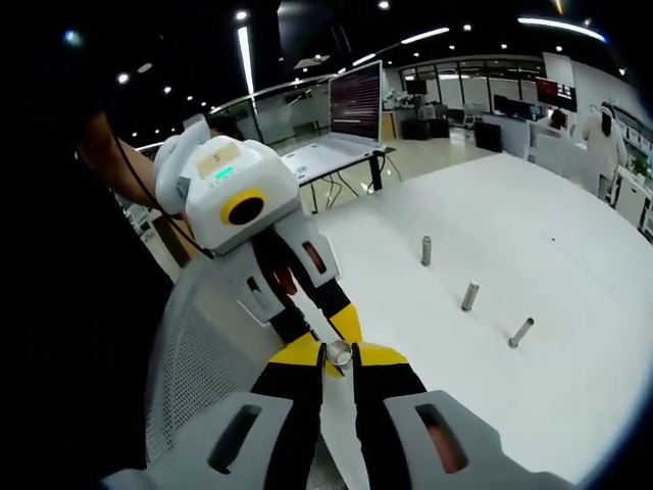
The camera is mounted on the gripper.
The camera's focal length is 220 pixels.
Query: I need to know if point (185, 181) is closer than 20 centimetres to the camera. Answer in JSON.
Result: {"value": true}
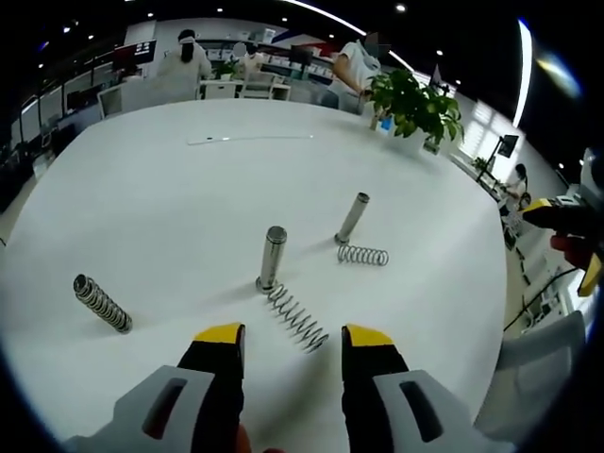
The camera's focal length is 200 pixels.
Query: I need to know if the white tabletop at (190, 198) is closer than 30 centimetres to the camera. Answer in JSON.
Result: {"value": true}
